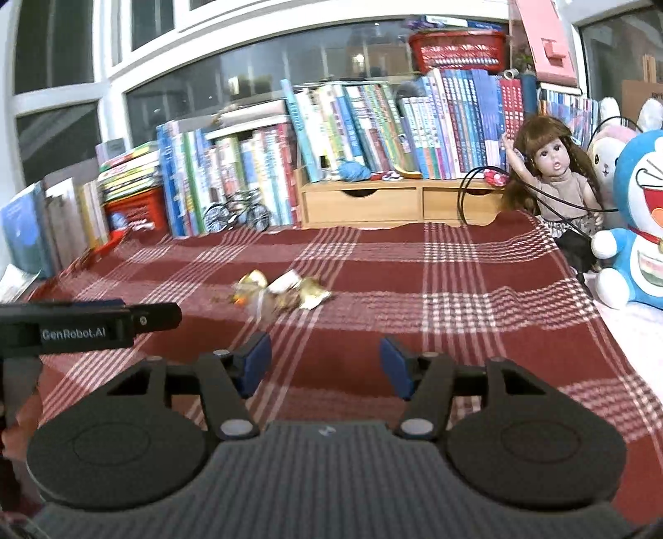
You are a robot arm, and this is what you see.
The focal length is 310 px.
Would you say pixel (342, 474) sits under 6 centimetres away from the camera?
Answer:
yep
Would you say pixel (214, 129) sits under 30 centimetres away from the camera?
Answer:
nope
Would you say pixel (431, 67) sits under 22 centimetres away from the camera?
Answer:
nope
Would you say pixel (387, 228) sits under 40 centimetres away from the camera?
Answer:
nope
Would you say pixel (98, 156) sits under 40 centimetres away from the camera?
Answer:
nope
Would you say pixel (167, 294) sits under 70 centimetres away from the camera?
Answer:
yep
